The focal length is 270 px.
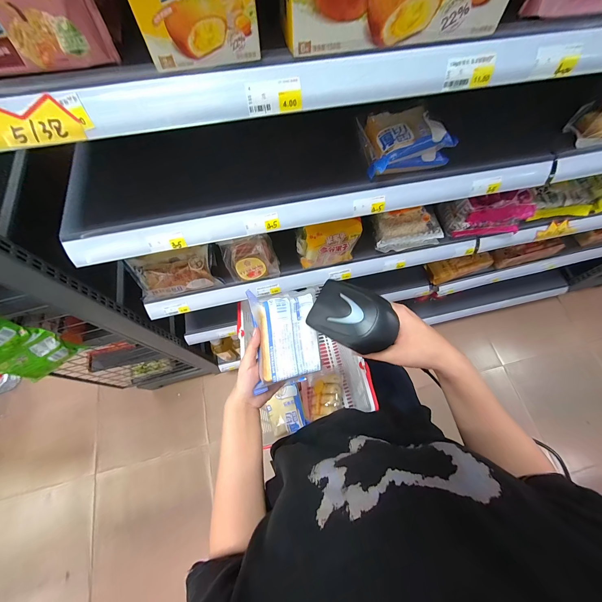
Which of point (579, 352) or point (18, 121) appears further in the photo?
point (579, 352)

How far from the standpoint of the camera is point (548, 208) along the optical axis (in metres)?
0.732

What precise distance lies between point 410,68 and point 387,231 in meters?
0.366

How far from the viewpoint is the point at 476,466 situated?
0.258 metres

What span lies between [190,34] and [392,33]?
0.204m

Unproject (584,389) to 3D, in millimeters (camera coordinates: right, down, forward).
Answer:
(1497, 465, 1446)

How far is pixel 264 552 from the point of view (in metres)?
0.233

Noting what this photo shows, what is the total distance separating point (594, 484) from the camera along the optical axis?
4.336ft

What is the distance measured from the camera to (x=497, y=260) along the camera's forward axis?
0.981 m

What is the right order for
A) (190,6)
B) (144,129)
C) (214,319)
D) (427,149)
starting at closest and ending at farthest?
(190,6)
(144,129)
(427,149)
(214,319)

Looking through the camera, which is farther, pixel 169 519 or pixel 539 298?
pixel 539 298

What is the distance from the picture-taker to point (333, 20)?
27.0cm

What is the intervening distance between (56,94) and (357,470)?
47.0 centimetres

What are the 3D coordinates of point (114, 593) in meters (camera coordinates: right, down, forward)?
(-0.725, 1.134, 1.062)

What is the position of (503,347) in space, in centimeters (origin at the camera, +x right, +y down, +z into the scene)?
(117.2, 26.7, 158.5)

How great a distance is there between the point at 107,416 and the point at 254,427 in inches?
50.03

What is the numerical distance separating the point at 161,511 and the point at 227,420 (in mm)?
1162

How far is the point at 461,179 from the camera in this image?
0.508 m

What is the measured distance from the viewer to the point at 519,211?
0.684m

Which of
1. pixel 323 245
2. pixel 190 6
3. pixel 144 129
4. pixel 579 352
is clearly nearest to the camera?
pixel 190 6

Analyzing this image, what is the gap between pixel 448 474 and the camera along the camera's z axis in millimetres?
250

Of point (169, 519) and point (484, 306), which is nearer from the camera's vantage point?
point (169, 519)

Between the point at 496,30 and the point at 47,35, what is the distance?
0.463m
